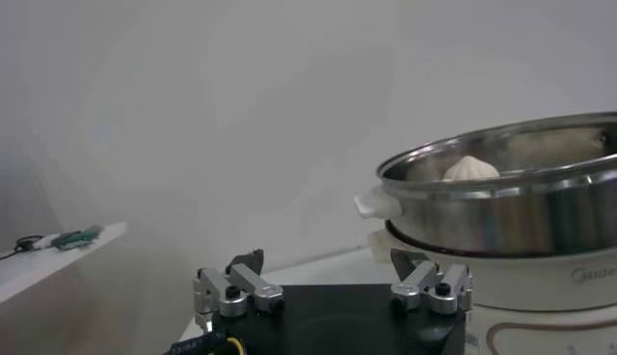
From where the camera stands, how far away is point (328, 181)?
706mm

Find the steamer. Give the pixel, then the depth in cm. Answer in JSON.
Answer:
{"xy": [501, 203], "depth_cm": 26.8}

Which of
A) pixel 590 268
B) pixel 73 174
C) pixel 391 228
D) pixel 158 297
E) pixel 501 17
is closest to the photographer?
pixel 590 268

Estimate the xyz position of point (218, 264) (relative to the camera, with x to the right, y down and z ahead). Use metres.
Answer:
(-0.222, 0.200, 0.752)

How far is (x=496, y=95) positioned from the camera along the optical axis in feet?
2.18

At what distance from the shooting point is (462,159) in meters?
0.46

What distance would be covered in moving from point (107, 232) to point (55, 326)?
0.45 meters

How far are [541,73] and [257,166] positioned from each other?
0.63 meters

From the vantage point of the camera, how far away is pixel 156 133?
27.05 inches

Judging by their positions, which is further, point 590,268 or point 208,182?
point 208,182

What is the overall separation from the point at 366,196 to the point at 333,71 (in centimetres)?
35.5

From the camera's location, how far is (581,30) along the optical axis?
63.9 centimetres

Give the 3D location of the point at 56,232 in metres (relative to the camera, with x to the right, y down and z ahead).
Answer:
(-0.599, 0.121, 0.735)

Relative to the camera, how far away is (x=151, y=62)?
0.66 meters

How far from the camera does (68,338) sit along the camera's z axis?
0.80 meters

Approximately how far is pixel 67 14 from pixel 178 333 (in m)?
0.76

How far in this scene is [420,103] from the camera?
0.67m

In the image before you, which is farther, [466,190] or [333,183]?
[333,183]
